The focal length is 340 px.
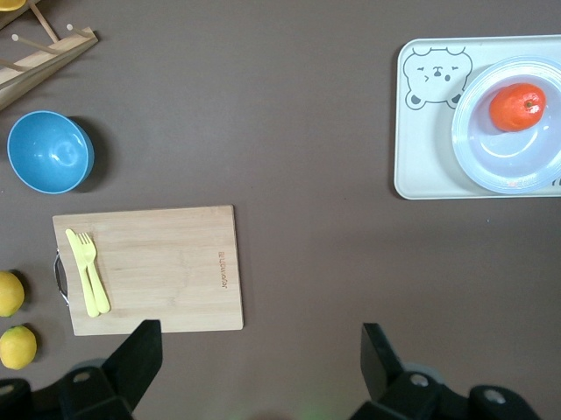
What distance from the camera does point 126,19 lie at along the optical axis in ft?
1.85

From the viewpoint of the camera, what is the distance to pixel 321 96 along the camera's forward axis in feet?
1.91

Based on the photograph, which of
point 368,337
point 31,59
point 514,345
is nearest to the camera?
point 368,337

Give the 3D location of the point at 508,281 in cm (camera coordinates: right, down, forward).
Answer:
(42.1, 12.6, 62.9)

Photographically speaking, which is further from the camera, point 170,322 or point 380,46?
point 170,322

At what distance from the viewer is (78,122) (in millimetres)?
596

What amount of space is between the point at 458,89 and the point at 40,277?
33.05 inches

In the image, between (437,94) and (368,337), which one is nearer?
(368,337)

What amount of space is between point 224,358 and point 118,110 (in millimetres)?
504

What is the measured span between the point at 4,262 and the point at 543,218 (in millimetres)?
1007

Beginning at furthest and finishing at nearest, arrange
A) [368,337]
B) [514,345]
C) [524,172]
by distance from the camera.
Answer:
[514,345], [524,172], [368,337]

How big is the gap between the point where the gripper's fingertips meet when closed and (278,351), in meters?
0.54

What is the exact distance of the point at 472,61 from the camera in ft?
1.85

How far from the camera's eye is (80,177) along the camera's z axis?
22.99 inches

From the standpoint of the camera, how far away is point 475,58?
0.56 m

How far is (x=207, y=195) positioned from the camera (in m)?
0.61

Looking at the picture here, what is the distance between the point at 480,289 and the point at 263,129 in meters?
0.50

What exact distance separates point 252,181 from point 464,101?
386 millimetres

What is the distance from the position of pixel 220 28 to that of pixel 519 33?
1.625ft

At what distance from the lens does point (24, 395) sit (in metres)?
0.10

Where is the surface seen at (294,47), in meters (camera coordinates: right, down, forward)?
(0.018, -0.279, 0.567)

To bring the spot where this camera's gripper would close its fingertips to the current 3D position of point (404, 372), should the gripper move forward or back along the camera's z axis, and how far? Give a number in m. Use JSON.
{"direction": "back", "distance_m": 0.051}

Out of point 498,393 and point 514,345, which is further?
point 514,345

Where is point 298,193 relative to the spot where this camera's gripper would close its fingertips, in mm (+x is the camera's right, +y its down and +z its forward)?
(38, -98, 447)

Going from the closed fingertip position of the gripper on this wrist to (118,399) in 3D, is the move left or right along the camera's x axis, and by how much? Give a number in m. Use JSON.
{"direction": "left", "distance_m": 0.033}

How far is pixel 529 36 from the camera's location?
0.56 meters

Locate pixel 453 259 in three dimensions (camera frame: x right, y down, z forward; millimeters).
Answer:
(315, 84, 624)
